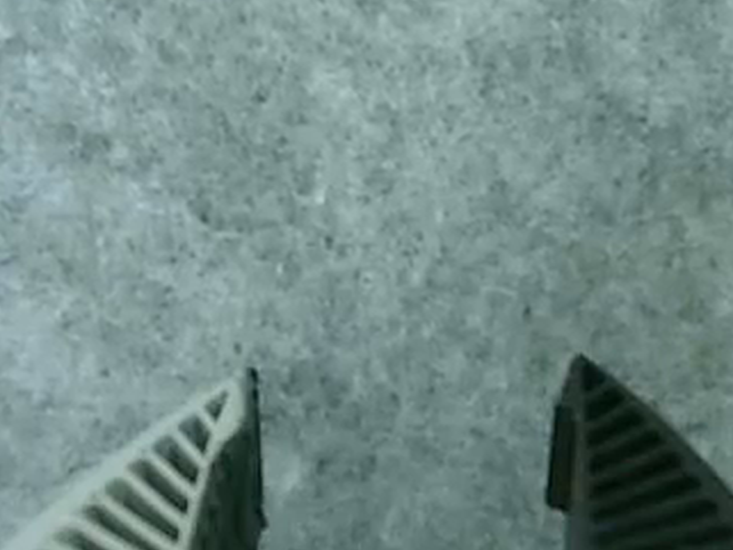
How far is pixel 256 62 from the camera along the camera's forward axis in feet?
0.424

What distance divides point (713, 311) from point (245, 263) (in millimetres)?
65

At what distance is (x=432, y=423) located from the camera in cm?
13.4

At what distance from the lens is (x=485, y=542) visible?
0.446 feet

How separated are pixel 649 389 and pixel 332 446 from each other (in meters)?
0.044

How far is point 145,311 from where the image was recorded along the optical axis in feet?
0.417

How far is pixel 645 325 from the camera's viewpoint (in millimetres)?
140

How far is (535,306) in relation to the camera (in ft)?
0.449

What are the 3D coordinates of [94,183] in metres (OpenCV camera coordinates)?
(-0.033, -0.011, 0.126)

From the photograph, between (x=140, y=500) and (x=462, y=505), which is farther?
(x=462, y=505)

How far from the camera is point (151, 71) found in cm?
12.7

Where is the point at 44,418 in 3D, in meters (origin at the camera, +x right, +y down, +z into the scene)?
(-0.039, 0.017, 0.125)

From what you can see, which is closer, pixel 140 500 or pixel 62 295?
pixel 140 500

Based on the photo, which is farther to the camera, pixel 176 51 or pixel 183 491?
pixel 176 51

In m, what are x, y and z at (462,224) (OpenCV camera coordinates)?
(0.013, -0.007, 0.135)

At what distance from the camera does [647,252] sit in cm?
14.0

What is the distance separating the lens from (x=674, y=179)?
0.141 m

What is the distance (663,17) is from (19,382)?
0.096 metres

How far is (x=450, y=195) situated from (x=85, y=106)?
1.85 inches

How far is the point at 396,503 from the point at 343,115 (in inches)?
1.99

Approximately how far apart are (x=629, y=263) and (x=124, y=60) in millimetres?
71
